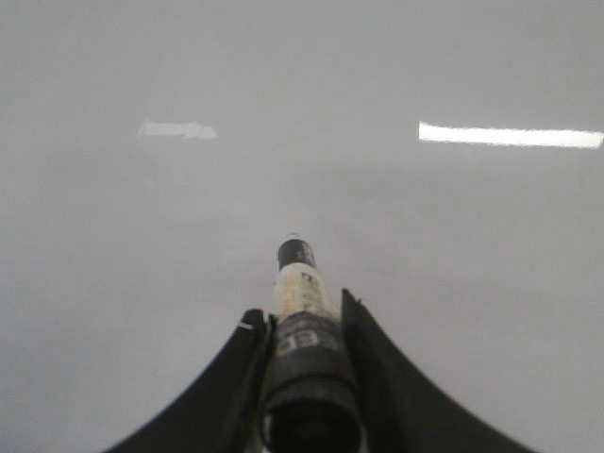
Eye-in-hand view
the point at (479, 203) depth (from camera) (centimetres) = 26.8
the point at (417, 142) depth estimate (centimetres) = 27.6
the point at (75, 121) distance from lens (centimetres) = 34.9
the point at (480, 288) distance from lens (centimetres) = 27.2
the point at (118, 238) ↔ the point at (75, 121) distance (centimetres) = 9.3
excess range of the point at (68, 349) relative to the point at (534, 154) (centimetres) = 11.4
depth of the point at (118, 238) (centimetres) = 34.7
